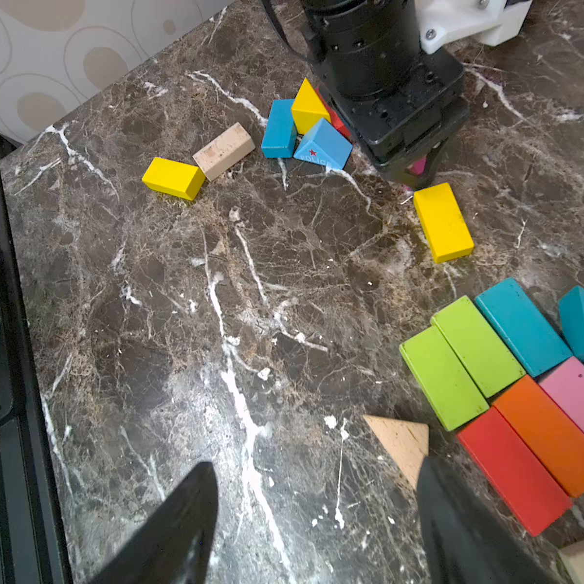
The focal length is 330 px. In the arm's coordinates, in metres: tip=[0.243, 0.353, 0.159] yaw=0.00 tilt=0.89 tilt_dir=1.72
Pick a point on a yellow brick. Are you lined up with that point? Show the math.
Yellow brick: pixel (435, 203)
Spot straight below the gripper: (359, 457)
Offset right in the image ≈ 0.071 m
Offset up in the image ≈ 0.176 m
Image right, in the arm's axes = (cos(yaw), sin(yaw)) = (cos(0.00), sin(0.00)) = (1.000, 0.000)
Image up, in the arm's axes = (-sin(yaw), cos(yaw)) = (0.000, 1.000)
Move = offset right × image right + offset up × image up = 0.071 × (1.000, 0.000) + 0.176 × (0.000, 1.000) = (0.071, 0.176) m
Target = tip + move = (0.243, 0.353) + (0.071, 0.176) = (0.314, 0.529) m
Length of the move = √(0.071² + 0.176²) = 0.190 m
Lined up (within 0.02 m)? 0.190 ≥ 0.02, so no
